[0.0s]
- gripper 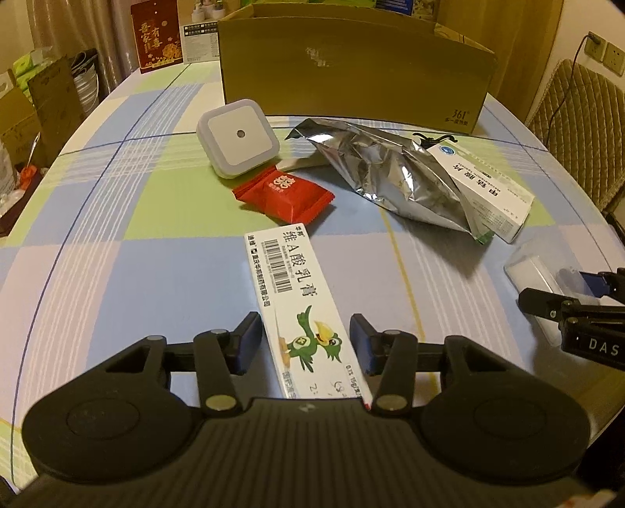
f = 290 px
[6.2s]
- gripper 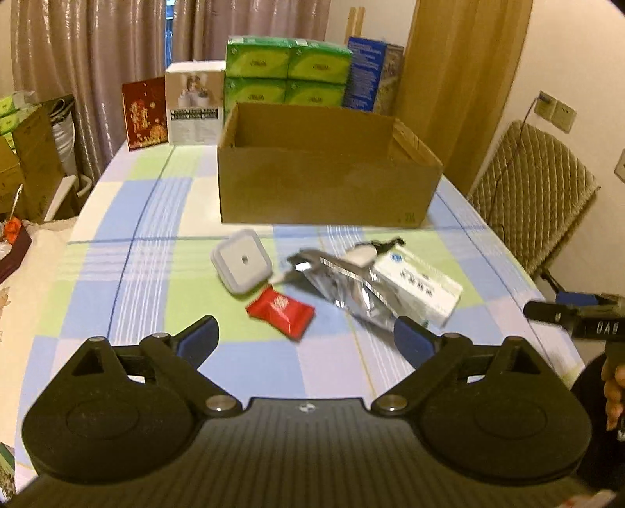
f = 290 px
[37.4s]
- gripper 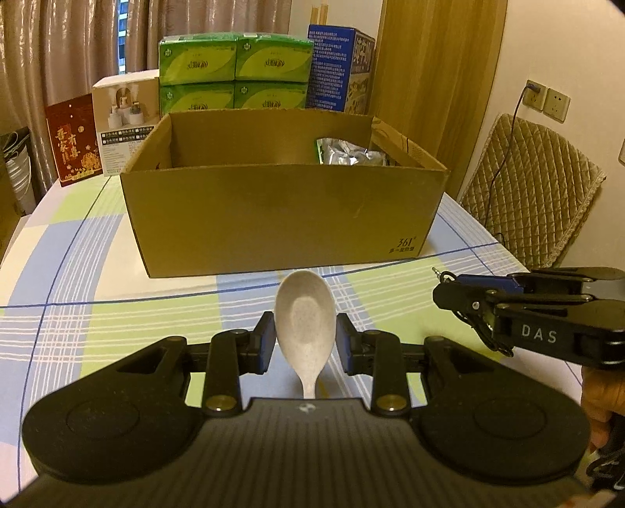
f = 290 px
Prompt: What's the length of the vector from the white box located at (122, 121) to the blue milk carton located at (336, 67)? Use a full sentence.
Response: Going straight from the white box located at (122, 121) to the blue milk carton located at (336, 67) covers 40.0 cm.

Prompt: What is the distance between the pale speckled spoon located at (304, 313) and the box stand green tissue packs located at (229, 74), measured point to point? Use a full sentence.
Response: A string stretched from the pale speckled spoon located at (304, 313) to the box stand green tissue packs located at (229, 74) would measure 44.0 cm.

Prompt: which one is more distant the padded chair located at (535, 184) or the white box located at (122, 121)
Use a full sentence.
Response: Between the padded chair located at (535, 184) and the white box located at (122, 121), the object deeper in the scene is the padded chair.

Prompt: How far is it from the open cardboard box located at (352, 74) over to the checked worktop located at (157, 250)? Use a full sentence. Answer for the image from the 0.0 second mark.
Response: Between the open cardboard box located at (352, 74) and the checked worktop located at (157, 250), the distance is 27.4 cm.

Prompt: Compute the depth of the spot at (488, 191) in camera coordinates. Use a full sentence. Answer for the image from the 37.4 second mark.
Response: The spot at (488, 191) appears at a camera distance of 81.1 cm.

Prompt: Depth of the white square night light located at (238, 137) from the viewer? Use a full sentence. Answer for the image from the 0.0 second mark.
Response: The depth of the white square night light located at (238, 137) is 23.9 cm.

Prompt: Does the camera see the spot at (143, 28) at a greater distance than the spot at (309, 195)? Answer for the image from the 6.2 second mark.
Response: Yes

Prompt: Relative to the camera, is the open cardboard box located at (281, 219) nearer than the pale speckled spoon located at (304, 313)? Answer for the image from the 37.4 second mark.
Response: No

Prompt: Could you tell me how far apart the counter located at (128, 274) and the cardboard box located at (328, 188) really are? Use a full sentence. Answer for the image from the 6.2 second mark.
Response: The counter located at (128, 274) and the cardboard box located at (328, 188) sit about 30.5 cm from each other.

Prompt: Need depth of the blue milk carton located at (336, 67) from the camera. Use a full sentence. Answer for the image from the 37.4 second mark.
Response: From the lens, the blue milk carton located at (336, 67) is about 46.1 cm away.

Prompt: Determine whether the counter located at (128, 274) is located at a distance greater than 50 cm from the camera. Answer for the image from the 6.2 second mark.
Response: No

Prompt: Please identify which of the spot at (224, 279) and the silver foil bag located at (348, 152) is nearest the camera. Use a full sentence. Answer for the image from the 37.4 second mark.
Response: Depth-wise, of the spot at (224, 279) and the silver foil bag located at (348, 152), the nearer is the spot at (224, 279).

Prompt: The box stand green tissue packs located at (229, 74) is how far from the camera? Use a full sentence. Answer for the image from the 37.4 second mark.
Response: The depth of the box stand green tissue packs located at (229, 74) is 41.9 cm.

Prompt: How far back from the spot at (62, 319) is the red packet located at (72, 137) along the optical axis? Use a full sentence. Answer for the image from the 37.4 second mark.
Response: Subtracting the depth of the spot at (62, 319) from that of the red packet located at (72, 137) gives 14.8 cm.

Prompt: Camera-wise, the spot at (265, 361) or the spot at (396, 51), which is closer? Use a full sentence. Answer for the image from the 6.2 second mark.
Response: Checking the spot at (265, 361) against the spot at (396, 51), the one with less depth is the spot at (265, 361).

